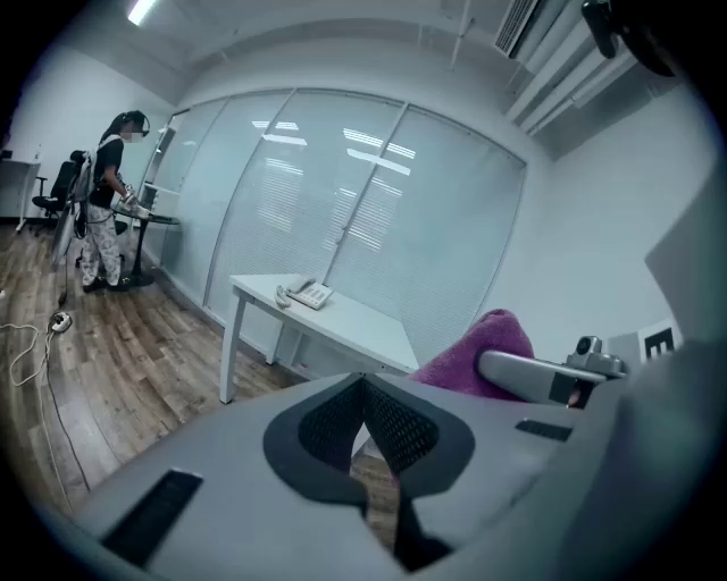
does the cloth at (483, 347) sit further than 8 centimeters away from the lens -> yes
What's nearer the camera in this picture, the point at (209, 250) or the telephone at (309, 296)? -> the telephone at (309, 296)
